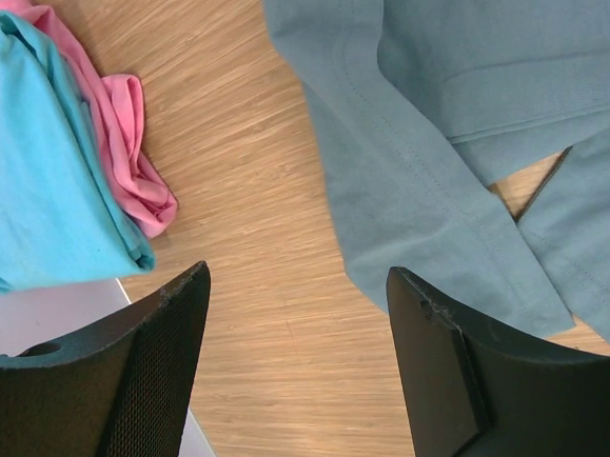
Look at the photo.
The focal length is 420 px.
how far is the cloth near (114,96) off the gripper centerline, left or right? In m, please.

Something like 0.148 meters to the left.

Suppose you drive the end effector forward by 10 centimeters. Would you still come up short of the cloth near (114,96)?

Yes.

